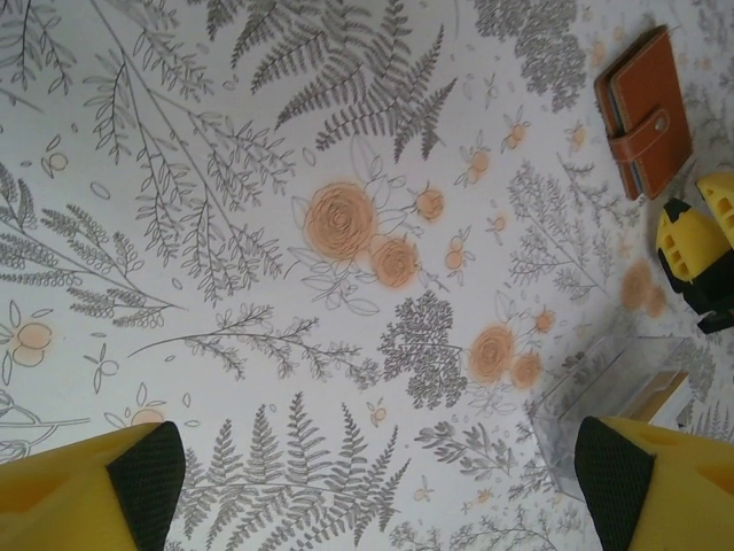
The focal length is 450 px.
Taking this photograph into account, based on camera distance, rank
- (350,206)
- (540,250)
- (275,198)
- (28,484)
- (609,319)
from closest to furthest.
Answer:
(28,484), (275,198), (350,206), (540,250), (609,319)

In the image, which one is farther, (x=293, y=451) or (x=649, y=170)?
(x=649, y=170)

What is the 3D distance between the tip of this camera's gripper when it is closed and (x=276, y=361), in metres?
0.141

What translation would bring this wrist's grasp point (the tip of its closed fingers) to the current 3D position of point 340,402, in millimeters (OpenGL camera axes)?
(-19, -36, -155)

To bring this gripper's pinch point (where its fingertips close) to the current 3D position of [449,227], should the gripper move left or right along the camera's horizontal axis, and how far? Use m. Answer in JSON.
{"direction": "right", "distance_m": 0.045}

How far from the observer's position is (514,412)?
0.329 metres

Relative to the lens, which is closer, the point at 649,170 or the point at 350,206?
the point at 350,206

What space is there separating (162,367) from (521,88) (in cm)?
25.7

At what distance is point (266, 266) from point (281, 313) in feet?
0.082

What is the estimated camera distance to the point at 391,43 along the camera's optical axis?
0.745ft

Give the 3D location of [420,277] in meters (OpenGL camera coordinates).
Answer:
(0.029, -0.001, -0.262)

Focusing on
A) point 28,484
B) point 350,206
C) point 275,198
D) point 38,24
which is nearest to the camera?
point 28,484

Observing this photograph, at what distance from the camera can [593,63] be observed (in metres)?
0.308

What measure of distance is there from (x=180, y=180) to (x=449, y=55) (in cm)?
15.9

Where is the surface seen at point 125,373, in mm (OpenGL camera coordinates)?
(-105, -42, -190)

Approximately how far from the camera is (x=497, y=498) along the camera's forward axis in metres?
0.337

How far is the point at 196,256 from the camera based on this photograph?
7.76 inches

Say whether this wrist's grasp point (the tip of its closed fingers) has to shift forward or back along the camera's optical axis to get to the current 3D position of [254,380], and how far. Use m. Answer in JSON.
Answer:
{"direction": "forward", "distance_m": 0.127}

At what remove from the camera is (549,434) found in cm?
34.4

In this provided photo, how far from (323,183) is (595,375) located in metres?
0.295

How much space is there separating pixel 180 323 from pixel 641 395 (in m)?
0.319

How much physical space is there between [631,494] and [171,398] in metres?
0.186

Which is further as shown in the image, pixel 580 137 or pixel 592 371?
pixel 592 371

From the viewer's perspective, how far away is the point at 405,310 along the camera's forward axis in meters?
0.261

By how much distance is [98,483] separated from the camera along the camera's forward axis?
0.067m

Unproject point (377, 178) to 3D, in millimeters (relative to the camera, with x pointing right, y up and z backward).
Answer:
(4, 52, -237)

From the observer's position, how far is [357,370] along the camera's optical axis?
0.251m
